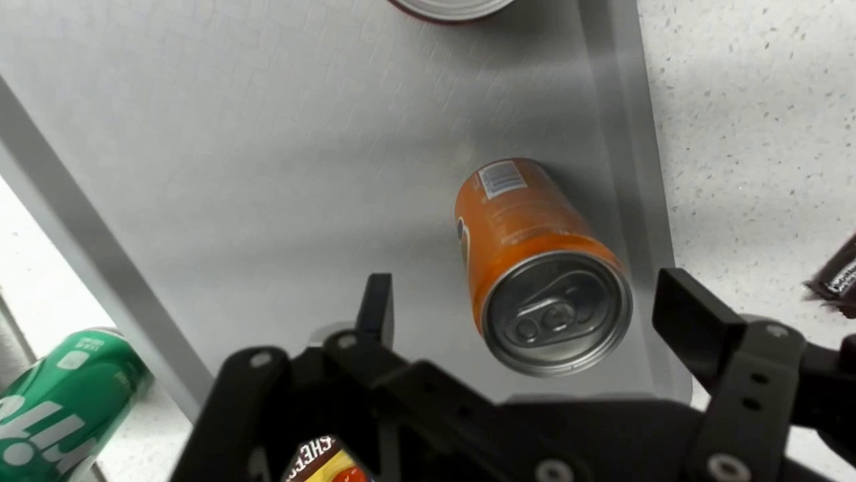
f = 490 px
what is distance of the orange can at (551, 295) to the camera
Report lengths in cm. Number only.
17.2
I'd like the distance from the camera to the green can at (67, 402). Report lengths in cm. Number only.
24.4
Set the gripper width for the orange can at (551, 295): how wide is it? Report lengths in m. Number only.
0.055
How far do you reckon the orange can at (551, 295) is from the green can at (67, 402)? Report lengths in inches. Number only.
9.6
